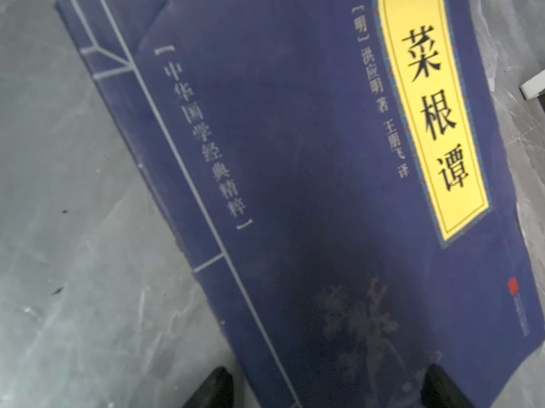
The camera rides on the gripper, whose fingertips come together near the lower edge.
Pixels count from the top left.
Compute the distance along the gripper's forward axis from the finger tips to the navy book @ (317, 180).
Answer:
It's 33 mm.
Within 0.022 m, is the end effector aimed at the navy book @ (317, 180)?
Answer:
no
